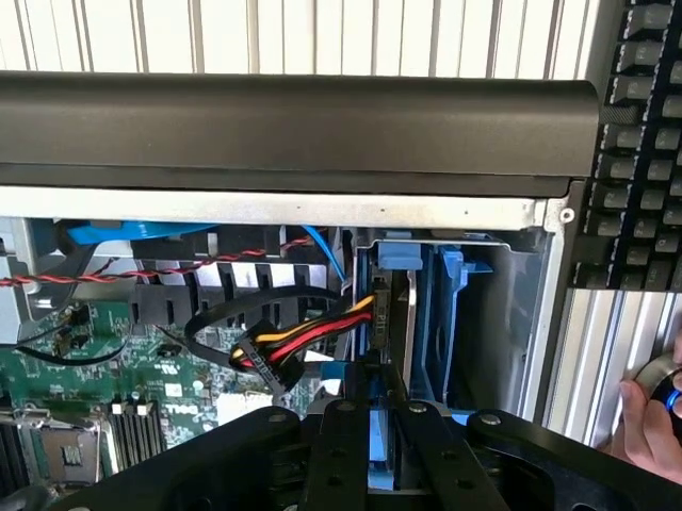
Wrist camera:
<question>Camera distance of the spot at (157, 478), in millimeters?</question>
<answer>77 mm</answer>
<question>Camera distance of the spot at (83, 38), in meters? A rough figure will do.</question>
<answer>0.29 m</answer>
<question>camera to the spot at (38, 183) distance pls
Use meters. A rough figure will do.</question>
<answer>0.14 m</answer>
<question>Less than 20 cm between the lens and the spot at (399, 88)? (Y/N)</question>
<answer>Y</answer>
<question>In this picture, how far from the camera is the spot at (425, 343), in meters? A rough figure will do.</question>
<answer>0.21 m</answer>
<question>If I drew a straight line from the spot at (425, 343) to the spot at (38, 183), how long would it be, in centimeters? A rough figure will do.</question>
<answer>18 cm</answer>
